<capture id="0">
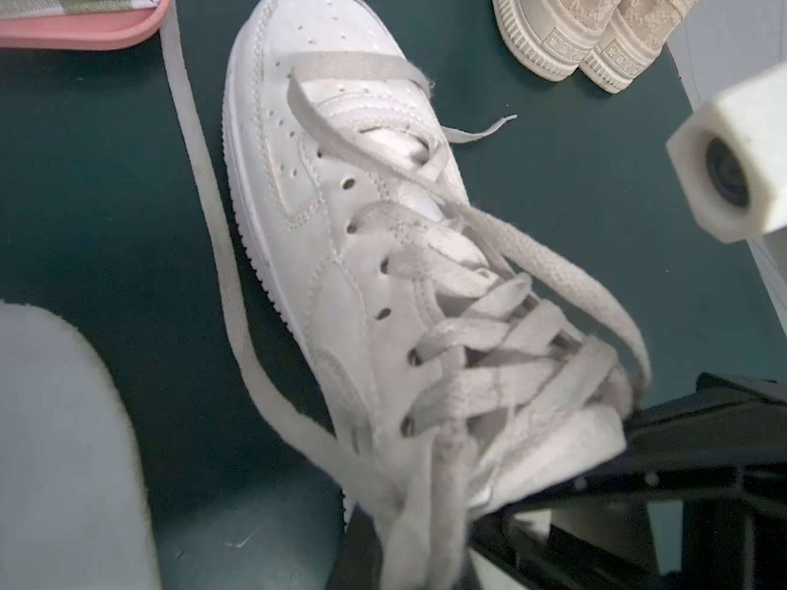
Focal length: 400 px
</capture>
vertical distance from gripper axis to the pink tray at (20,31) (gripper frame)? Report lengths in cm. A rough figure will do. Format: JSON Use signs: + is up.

{"up_cm": 10}

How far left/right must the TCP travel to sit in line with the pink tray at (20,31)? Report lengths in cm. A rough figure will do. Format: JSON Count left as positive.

{"left_cm": 13}

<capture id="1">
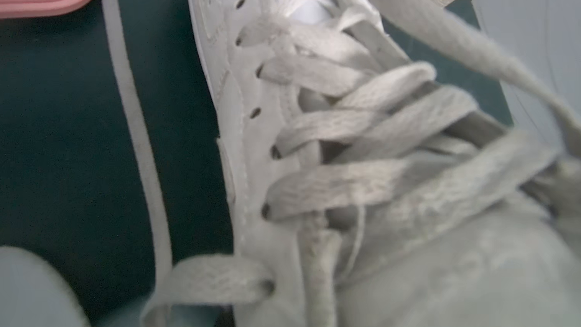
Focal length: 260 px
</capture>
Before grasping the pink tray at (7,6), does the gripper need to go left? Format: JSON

{"estimate": true}

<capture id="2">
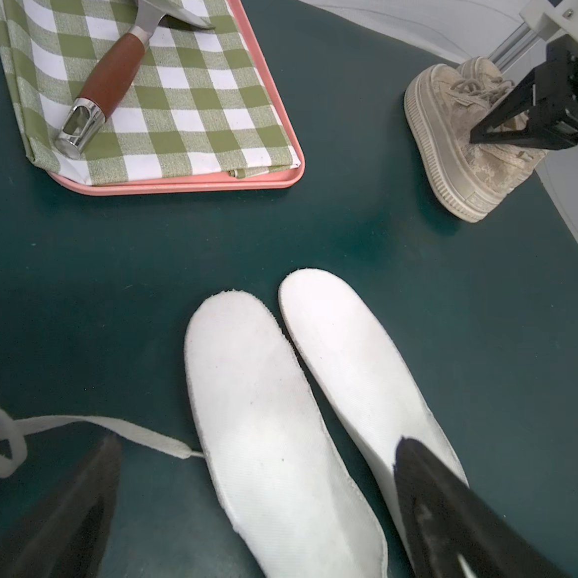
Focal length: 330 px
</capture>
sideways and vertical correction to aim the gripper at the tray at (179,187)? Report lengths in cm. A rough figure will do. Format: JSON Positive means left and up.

{"left_cm": 6, "up_cm": 3}

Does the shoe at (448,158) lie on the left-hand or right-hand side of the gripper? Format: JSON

{"estimate": "right"}

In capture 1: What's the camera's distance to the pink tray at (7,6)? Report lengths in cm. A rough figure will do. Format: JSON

{"estimate_cm": 11}

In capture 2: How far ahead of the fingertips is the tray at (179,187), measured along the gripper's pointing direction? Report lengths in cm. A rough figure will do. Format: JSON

{"estimate_cm": 19}

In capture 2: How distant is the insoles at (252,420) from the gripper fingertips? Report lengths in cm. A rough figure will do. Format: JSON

{"estimate_cm": 11}

